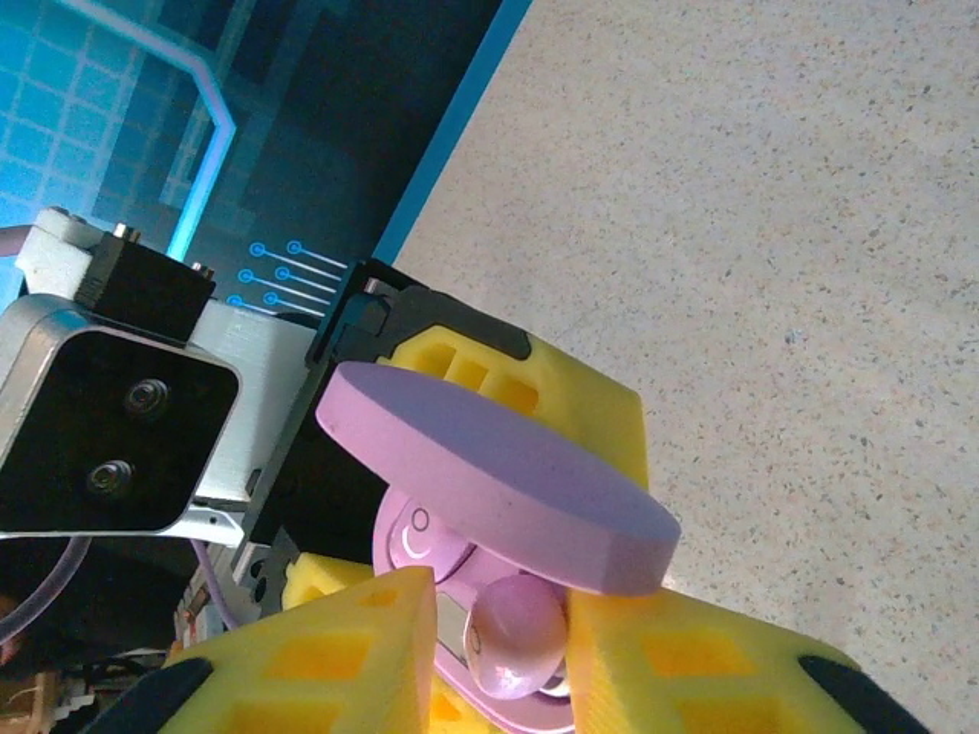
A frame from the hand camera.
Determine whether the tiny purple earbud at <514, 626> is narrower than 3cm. yes
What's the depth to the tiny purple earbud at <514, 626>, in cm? 8.5cm
